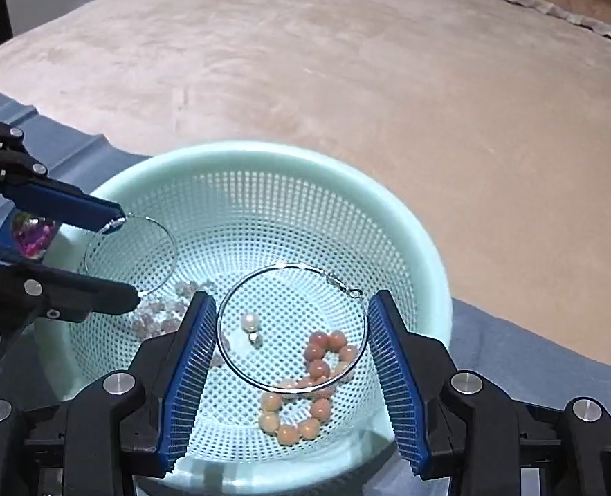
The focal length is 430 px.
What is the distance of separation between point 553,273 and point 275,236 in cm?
22.5

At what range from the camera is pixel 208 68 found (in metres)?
0.502

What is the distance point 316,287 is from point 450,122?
27.7 centimetres

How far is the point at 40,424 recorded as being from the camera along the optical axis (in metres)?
0.067

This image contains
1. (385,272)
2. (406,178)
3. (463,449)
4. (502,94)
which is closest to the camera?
(463,449)

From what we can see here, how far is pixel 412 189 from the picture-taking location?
36.3cm

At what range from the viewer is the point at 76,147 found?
0.379m

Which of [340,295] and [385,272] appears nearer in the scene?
[385,272]

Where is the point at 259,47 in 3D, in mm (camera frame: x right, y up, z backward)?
(-64, 283, -554)

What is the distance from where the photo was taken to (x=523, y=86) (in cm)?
53.6

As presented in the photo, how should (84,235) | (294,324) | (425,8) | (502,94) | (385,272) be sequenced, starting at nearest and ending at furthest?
(84,235) → (385,272) → (294,324) → (502,94) → (425,8)

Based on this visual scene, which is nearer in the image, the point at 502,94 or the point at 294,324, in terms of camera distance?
the point at 294,324

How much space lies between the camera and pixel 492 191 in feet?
1.205

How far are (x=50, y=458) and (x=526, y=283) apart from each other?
320 mm

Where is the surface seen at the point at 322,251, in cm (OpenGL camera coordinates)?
(1.2, -0.2, -28.6)

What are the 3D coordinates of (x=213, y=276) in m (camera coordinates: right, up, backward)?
(-0.063, -0.020, -0.289)

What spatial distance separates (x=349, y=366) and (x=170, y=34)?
595 mm

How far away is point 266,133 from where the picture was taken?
40.7 cm

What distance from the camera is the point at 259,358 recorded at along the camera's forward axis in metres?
0.252

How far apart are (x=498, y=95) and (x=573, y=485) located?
559 mm

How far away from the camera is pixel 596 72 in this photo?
2.059 ft

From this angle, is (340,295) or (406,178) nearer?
(340,295)

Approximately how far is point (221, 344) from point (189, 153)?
0.395 feet
